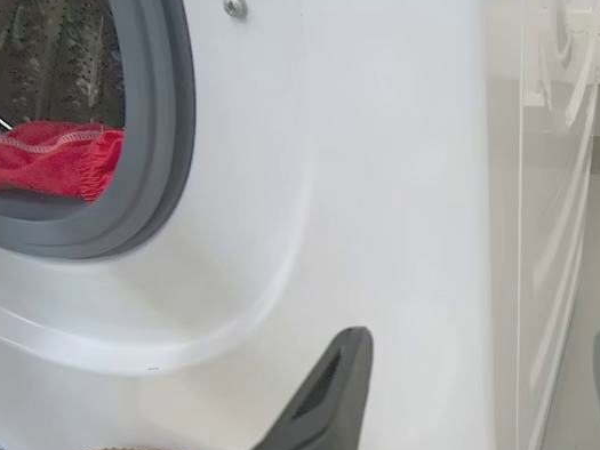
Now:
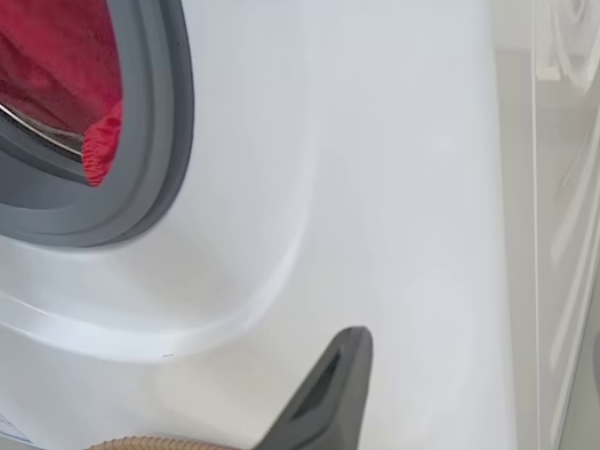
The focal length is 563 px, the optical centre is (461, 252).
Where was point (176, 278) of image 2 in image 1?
[167, 292]
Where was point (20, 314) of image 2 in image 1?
[8, 324]
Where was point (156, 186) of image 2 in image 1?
[153, 201]
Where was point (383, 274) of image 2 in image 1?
[372, 294]
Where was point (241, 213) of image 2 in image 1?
[236, 231]
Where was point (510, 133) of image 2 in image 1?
[497, 166]
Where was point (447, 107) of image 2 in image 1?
[439, 142]
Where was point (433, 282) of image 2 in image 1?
[420, 303]
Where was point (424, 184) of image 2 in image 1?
[415, 211]
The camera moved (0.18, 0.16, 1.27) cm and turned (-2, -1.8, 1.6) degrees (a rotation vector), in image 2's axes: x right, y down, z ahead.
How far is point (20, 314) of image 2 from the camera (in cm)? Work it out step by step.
In image 1: (8, 324)
Lens distortion: too large to triangulate
Estimated depth ≈ 38.2 cm
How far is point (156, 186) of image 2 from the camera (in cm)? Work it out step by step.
In image 1: (153, 201)
Lens distortion: small
With the camera's turn undone = (153, 201) rotated by (2, 1.8, -1.6) degrees = (173, 190)
Parallax in x = 173 - 156 = 17 px
Pixels from centre = 173 - 461 = -288 px
Depth = (focal length · move right - pixels from centre · move ahead) / parallax = (563 · 0.18 - (-288) · 1.27) / 17 = (101.34 - (-365.76)) / 17 = 467.1 / 17 = 27.5 cm
